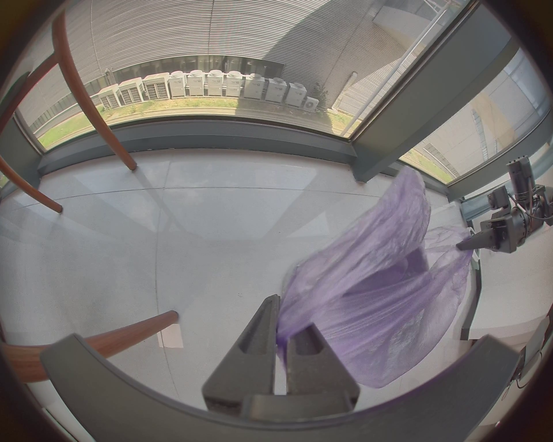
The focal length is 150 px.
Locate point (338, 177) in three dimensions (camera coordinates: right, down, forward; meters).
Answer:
(0.231, -0.163, 0.518)

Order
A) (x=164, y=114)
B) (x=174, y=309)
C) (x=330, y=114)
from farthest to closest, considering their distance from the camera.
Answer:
(x=330, y=114), (x=164, y=114), (x=174, y=309)

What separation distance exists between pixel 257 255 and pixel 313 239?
0.161 metres

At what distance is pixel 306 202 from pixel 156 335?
522 mm

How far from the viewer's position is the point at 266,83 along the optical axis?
1.044 ft

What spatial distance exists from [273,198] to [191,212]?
0.218 metres

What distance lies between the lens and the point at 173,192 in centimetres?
33.6

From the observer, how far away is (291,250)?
380 mm

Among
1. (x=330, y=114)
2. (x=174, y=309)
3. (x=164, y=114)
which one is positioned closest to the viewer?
(x=174, y=309)

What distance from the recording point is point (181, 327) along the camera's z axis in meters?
0.253

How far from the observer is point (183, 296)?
0.911 ft

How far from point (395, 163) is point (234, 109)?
795 mm

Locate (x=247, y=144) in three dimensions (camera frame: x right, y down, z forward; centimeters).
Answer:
(-8.6, -23.2, 41.6)

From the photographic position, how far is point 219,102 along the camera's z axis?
0.349m

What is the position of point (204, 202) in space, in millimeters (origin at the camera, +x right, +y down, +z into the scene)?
(-180, -49, 354)

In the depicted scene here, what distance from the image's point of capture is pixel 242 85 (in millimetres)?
313

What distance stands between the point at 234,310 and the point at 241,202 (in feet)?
0.862

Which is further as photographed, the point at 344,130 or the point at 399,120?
the point at 344,130

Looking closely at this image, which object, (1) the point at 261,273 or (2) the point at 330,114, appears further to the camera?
(2) the point at 330,114

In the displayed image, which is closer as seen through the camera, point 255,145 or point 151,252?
point 151,252

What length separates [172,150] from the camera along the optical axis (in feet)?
1.199

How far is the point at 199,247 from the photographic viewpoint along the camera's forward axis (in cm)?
32.0

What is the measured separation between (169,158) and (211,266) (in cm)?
32.8
